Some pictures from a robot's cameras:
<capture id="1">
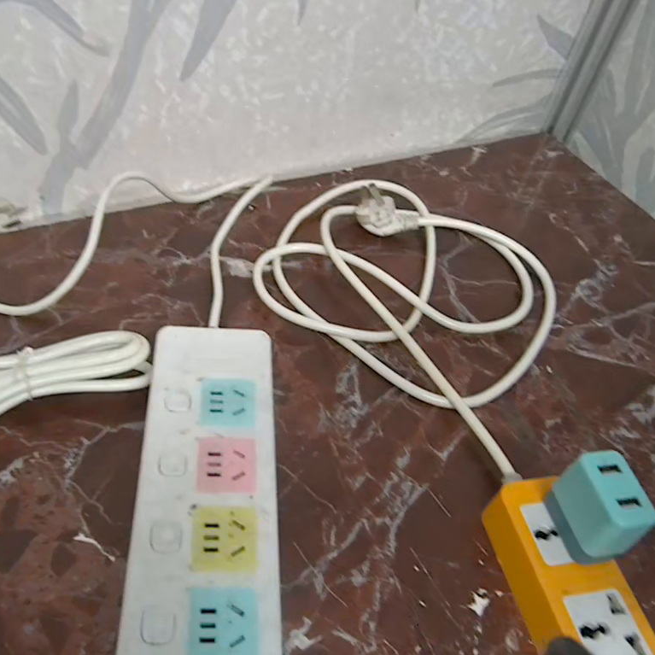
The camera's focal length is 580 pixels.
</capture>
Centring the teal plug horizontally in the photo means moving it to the left.
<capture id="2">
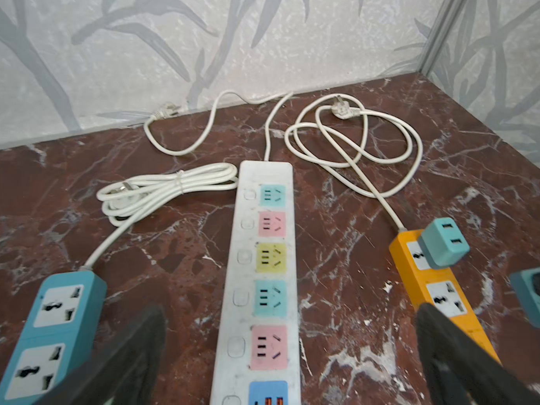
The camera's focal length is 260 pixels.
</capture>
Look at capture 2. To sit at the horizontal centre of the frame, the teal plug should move left.
